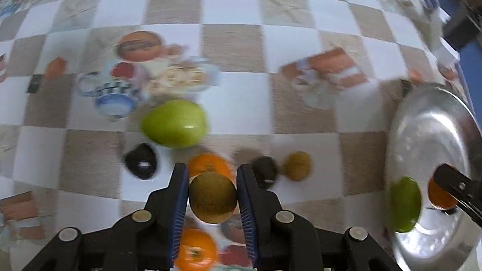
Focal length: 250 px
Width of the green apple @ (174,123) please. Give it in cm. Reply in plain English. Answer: Width-wise, the green apple @ (174,123) comes in at 5.4 cm.
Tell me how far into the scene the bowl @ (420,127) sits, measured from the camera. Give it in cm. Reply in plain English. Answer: From where the picture was taken, the bowl @ (420,127) is about 20.6 cm away.
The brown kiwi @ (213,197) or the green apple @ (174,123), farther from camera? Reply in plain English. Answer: Of the two, the brown kiwi @ (213,197) and the green apple @ (174,123), the farther is the green apple.
